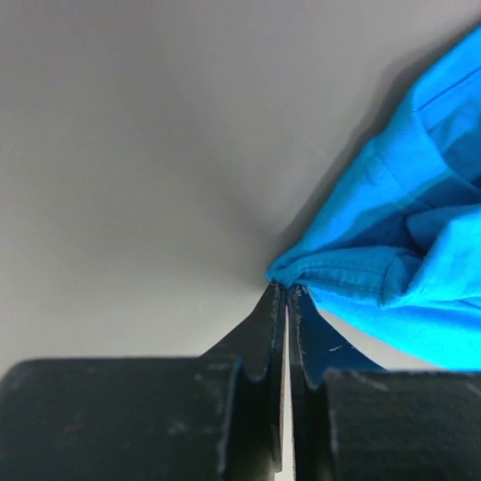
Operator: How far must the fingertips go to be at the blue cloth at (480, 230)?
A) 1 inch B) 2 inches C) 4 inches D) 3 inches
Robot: D
